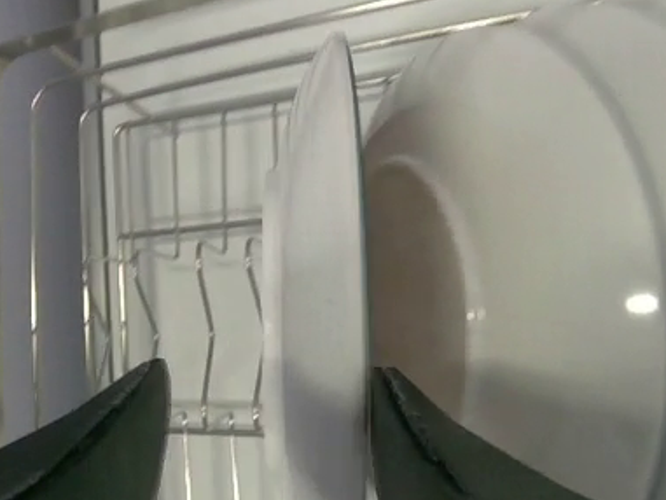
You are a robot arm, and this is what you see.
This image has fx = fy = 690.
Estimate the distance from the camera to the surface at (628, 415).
The camera sees the surface at (628, 415) at a depth of 16.1 cm.
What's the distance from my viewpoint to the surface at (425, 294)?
The surface at (425, 294) is at a depth of 18.6 cm.
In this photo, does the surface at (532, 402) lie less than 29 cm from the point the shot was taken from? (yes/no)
Yes
